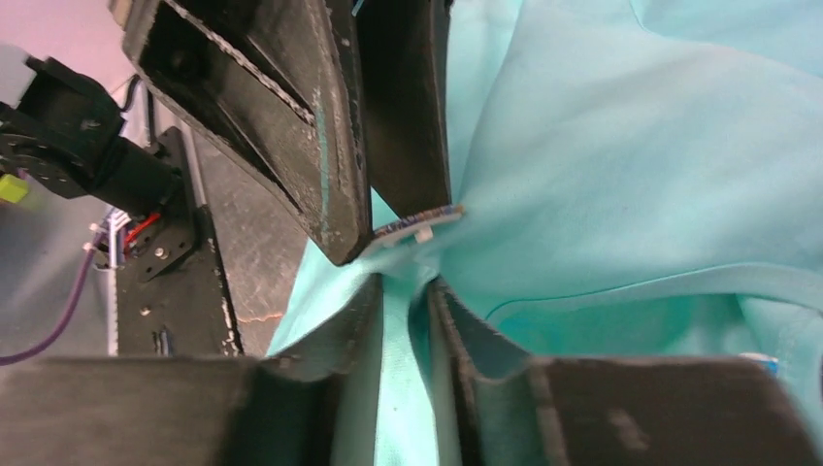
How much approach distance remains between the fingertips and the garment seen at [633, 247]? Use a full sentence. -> The remaining forward travel before the fingers are even with the garment seen at [633, 247] is 1.3 inches.
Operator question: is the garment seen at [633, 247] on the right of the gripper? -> Yes.
